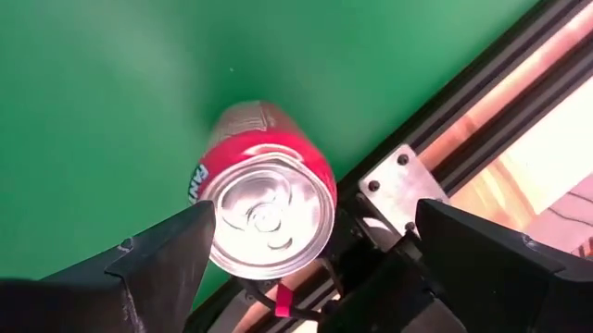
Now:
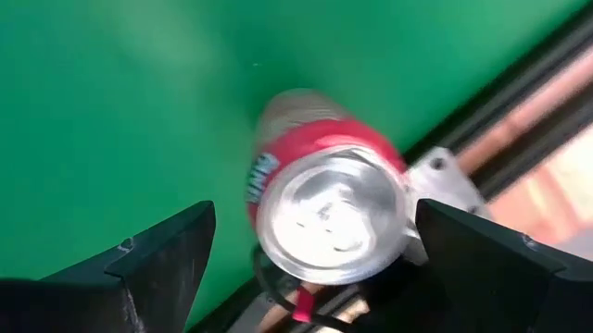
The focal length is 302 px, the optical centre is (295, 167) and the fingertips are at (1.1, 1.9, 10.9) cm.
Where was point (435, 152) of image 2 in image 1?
[400, 149]
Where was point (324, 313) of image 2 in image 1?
[304, 307]
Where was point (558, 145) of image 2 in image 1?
[512, 139]
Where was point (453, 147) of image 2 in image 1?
[416, 144]
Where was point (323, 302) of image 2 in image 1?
[303, 297]
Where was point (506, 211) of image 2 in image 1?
[466, 203]
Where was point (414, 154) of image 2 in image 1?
[382, 152]
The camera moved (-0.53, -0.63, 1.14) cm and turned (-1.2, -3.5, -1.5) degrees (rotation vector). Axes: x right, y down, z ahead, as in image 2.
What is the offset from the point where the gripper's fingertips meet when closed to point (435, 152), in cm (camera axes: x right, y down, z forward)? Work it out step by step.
In image 1: (400, 149)
Lens distortion: small
With the camera's turn undone = (400, 149) rotated by (1.2, 3.5, 1.5) degrees = (422, 145)
Parallax in x = 422 − 435 = -13 px
Pixels from centre = 422 − 295 = 127 px
Depth = (focal length × move right − pixels from centre × move ahead) / parallax = (302 × (-0.53) − 127 × 1.14) / (-13) = (-160.06 − 144.78) / (-13) = -304.84 / (-13) = 23.4 cm
Right of the camera = (x − centre x) × depth / focal length = (435 − 295) × 23.4 / 302 = 10.8 cm
Down from the camera = (y − centre y) × depth / focal length = (152 − 167) × 23.4 / 302 = -1.2 cm
From the fingertips = (right, down, depth) − fingertips = (10.8, -1.2, 23.4) − (1.1, 1.9, 10.9) = (9.7, -3.1, 12.5) cm
Between the fingers? no
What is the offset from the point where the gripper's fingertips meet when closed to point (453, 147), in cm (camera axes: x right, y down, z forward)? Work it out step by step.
In image 1: (416, 144)
Lens distortion: small
With the camera's turn undone = (416, 144) rotated by (1.2, 3.5, 1.5) degrees = (439, 140)
Parallax in x = 439 − 453 = -14 px
Pixels from centre = 439 − 295 = 144 px
Depth = (focal length × move right − pixels from centre × move ahead) / parallax = (302 × (-0.53) − 144 × 1.14) / (-14) = (-160.06 − 164.16) / (-14) = -324.22 / (-14) = 23.2 cm
Right of the camera = (x − centre x) × depth / focal length = (453 − 295) × 23.2 / 302 = 12.1 cm
Down from the camera = (y − centre y) × depth / focal length = (147 − 167) × 23.2 / 302 = -1.5 cm
From the fingertips = (right, down, depth) − fingertips = (12.1, -1.5, 23.2) − (1.1, 1.9, 10.9) = (11.0, -3.4, 12.3) cm
Between the fingers? no
